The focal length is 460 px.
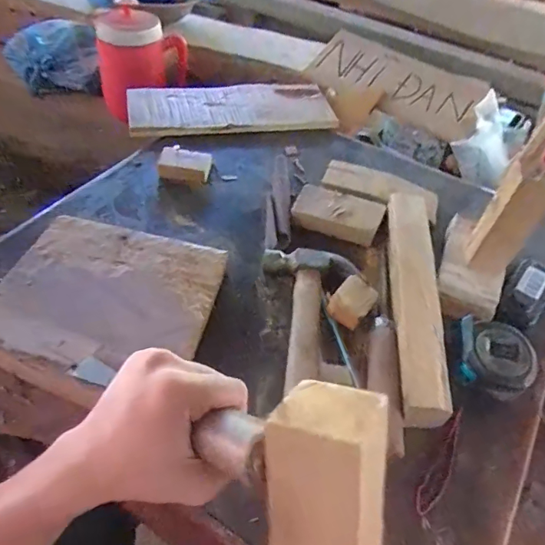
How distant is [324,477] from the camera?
208 millimetres

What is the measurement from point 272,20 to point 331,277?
1425mm

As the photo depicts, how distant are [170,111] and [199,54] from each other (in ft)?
0.99

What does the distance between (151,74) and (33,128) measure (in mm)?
547

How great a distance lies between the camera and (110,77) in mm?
1122

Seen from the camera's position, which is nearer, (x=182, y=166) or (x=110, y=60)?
(x=182, y=166)

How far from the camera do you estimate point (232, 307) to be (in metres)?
0.52

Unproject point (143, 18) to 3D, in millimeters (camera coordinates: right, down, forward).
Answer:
(-277, -543, 991)

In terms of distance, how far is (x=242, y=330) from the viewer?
511 mm

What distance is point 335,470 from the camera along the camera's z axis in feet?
0.67

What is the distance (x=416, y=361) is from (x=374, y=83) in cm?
64.6

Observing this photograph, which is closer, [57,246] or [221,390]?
[221,390]

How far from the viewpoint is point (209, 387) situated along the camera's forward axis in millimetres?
260

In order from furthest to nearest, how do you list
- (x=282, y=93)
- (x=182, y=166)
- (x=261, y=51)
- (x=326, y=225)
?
(x=261, y=51), (x=282, y=93), (x=182, y=166), (x=326, y=225)

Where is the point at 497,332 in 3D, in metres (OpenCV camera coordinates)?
(0.232, 0.062, 0.489)

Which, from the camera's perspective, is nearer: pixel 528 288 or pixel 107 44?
pixel 528 288

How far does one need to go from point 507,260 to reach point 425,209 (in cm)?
13.0

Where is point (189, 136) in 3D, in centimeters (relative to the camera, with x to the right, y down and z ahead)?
(-13.4, -22.0, 75.0)

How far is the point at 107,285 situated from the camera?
50.5cm

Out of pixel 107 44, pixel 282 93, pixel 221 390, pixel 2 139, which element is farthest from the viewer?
pixel 2 139

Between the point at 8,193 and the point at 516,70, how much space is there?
1970 mm

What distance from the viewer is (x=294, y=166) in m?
0.73

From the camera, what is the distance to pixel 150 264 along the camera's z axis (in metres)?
0.54
